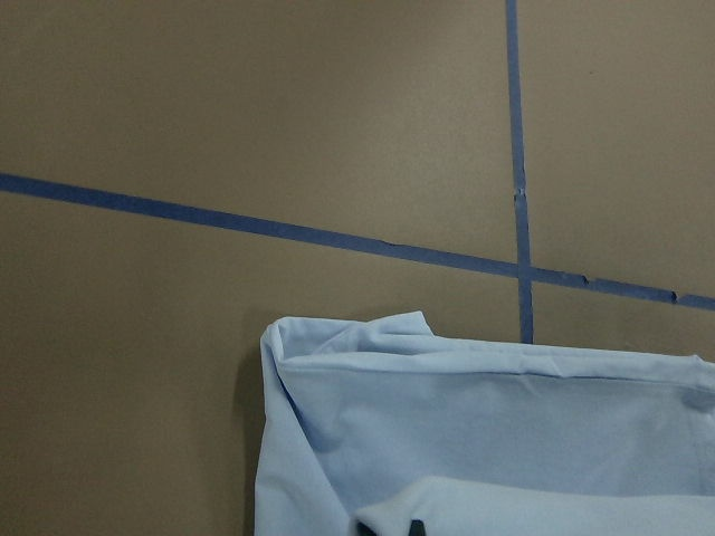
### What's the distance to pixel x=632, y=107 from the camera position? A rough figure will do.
About 43 cm from the camera.

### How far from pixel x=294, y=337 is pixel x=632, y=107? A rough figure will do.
Roughly 35 cm in a straight line.

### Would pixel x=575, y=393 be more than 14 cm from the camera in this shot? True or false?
true

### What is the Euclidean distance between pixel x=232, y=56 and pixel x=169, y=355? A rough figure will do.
Best guess: 20 cm.

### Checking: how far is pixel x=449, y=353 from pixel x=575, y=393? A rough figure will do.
Looks like 9 cm.

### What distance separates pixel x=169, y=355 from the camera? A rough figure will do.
About 28 cm.

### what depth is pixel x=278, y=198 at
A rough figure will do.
32 cm.

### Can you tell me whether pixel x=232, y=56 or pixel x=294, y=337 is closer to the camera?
Pixel x=294, y=337 is nearer the lens.

